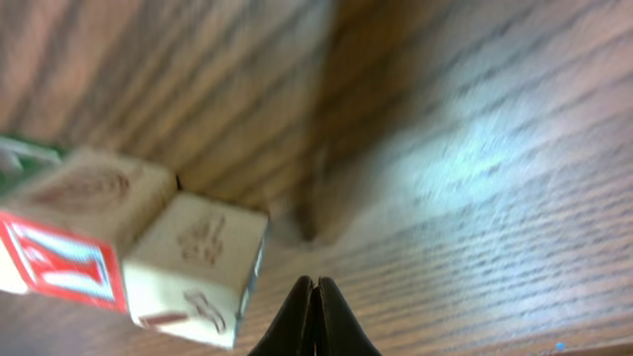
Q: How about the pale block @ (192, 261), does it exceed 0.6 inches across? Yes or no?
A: yes
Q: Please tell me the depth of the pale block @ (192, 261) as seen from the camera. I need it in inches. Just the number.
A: 3.2
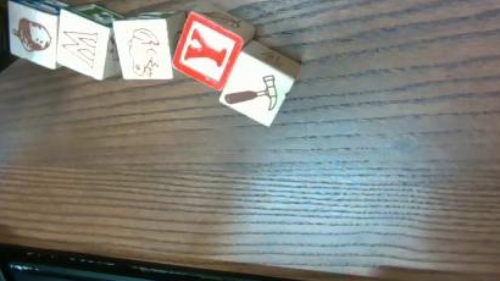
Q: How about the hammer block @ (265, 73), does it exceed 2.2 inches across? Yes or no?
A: no
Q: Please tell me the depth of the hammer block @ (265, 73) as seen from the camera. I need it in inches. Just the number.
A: 7.6
